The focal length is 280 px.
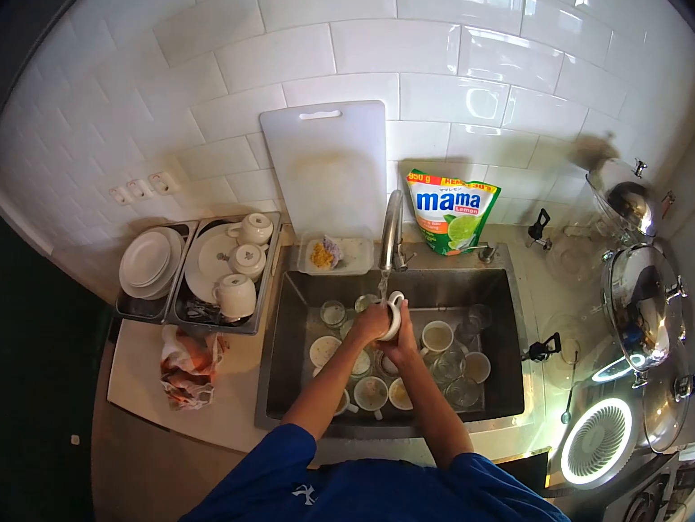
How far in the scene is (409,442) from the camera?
445 millimetres

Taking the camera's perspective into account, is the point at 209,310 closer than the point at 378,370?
Yes

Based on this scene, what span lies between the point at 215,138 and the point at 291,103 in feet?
0.610

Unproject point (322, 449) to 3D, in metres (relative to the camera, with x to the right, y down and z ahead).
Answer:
(-0.048, 0.362, 0.441)

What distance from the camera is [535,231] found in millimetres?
586

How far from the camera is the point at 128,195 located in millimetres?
617

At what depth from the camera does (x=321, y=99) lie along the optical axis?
426mm

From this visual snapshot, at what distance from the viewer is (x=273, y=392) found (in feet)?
1.798

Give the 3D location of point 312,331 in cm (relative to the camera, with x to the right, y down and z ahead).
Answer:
(-10.6, 21.0, 80.7)

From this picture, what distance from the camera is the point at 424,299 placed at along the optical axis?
3.148ft

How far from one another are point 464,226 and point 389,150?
0.737 feet

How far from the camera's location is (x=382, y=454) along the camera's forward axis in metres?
0.426

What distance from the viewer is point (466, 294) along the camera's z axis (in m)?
0.791

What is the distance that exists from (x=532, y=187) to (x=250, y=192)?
696mm

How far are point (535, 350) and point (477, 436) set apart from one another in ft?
0.691

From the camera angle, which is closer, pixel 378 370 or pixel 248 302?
pixel 248 302

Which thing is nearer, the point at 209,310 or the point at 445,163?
the point at 445,163

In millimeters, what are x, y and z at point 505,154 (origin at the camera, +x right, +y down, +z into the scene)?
(334, -228, 484)

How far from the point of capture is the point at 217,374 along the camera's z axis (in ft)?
1.784

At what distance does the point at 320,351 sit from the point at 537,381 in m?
0.538

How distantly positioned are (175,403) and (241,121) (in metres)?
0.645
